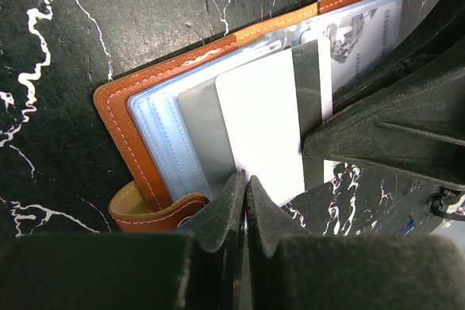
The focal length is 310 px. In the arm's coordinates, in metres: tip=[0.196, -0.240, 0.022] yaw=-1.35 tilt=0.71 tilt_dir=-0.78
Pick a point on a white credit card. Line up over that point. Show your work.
White credit card: at (263, 119)
Spot straight below the gripper: (232, 170)
Offset right in the image: about 0.008 m
Offset up in the image: about 0.031 m
Image right, in the arm's axes = (cos(yaw), sin(yaw)) = (cos(-1.35), sin(-1.35)) = (0.219, -0.976)
Image up, in the arm's axes = (-sin(yaw), cos(yaw)) = (0.976, 0.219)
Move = offset right * image right + offset up * image up = 0.008 * (0.219, -0.976) + 0.031 * (0.976, 0.219) = (0.032, -0.001) m
Target = tip + move = (0.196, -0.240) + (0.032, -0.001) = (0.228, -0.241) m
Length of the move = sqrt(0.032^2 + (-0.001)^2) = 0.032 m
Lined up before the move (within 0.02 m)? 0.032 >= 0.02, so no
